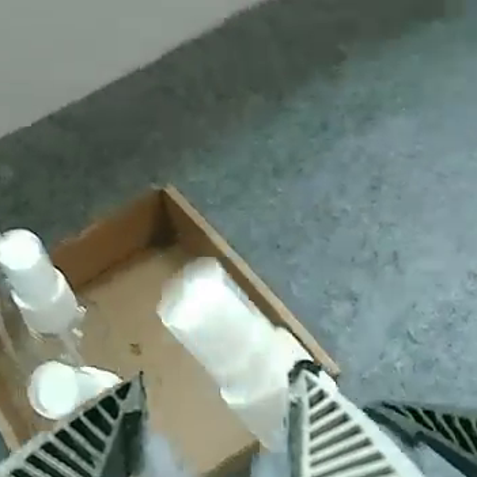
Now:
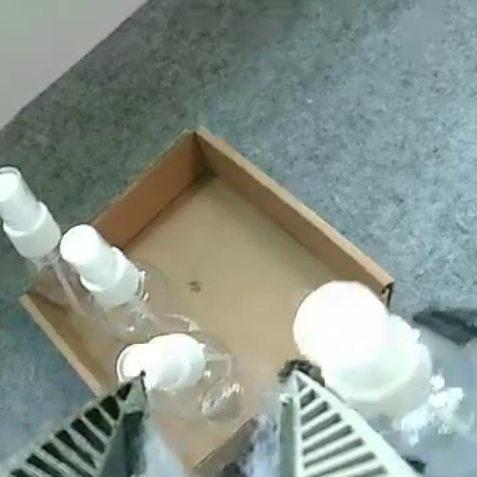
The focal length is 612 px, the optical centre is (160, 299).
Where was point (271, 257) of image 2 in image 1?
hidden
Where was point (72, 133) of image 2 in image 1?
[39, 174]
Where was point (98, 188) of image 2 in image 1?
[54, 231]
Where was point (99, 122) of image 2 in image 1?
[69, 169]
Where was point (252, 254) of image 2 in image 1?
hidden
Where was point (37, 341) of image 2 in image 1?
out of view
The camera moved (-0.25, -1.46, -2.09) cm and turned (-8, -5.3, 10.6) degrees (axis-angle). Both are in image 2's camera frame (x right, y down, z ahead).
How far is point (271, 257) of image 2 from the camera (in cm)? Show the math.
Match in image 1: hidden, so can't triangulate
Estimated depth ≈ 37.3 cm
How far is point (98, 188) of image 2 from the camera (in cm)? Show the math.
Match in image 1: (54, 231)
Lens distortion: small
Without the rotation = (54, 231) rotated by (8, 5.3, -10.6) degrees = (91, 160)
Parallax in y = 160 − 188 = -28 px
Pixels from centre = 160 − 299 = -139 px
Depth = (focal length × move down − pixels from centre × move ahead) ÷ parallax = (612 × (-1.46) − (-139) × (-2.09)) ÷ (-28) = (-893.52 − 290.51) ÷ (-28) = -1184.03 ÷ (-28) = 42.3 cm
